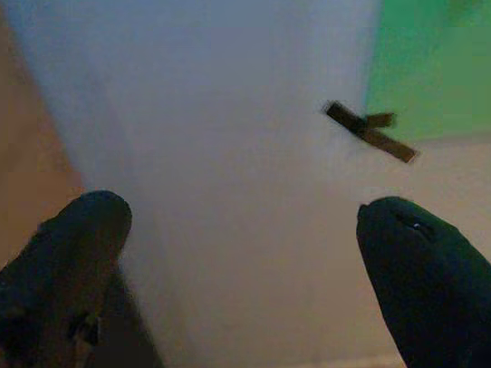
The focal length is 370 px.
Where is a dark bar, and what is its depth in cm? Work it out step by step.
Pixel: (370, 131)
Edges: (365, 141), (380, 113)
Apparent size = √((380 - 365)² + (141 - 113)²) = 32 px
True size ≈ 3.4 cm
Depth = focal length × true size / apparent size = 370 × 3.4 / 32 = 39.3 cm
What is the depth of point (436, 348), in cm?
6.8
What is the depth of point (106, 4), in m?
0.310
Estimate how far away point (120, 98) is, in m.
0.361
